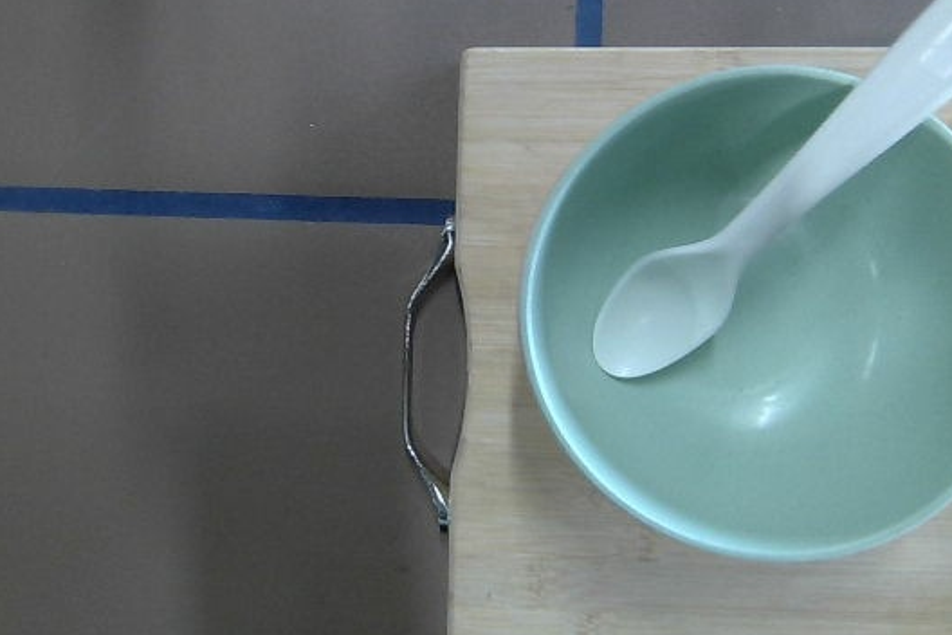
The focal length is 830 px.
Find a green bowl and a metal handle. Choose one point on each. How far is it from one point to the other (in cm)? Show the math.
Green bowl: at (835, 414), depth: about 26.1 cm
Metal handle: at (435, 477), depth: about 31.6 cm
Difference in the image plane: about 13.0 cm
Depth difference = 31.6 - 26.1 = 5.5 cm
Distance = sqrt(difference in the image plane^2 + depth difference^2) = sqrt(13.0^2 + 5.5^2) = 14.1 cm
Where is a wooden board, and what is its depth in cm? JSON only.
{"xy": [576, 599], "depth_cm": 30.2}
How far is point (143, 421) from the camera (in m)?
0.33
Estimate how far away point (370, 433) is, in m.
0.32
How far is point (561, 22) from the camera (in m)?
0.32
